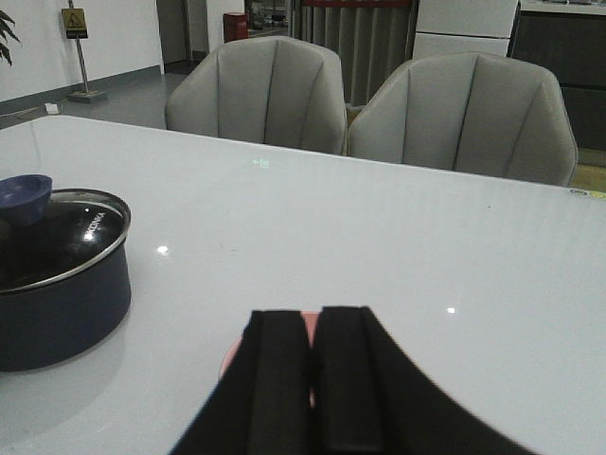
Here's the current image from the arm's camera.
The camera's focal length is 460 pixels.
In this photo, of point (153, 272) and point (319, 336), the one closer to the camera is point (319, 336).
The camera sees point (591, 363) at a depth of 0.434 meters.
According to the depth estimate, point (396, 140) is 1.110 meters from the camera.
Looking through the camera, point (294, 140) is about 1.206 meters away.
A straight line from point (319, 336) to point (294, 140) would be 1.122 meters long.
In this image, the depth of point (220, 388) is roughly 0.085 meters.
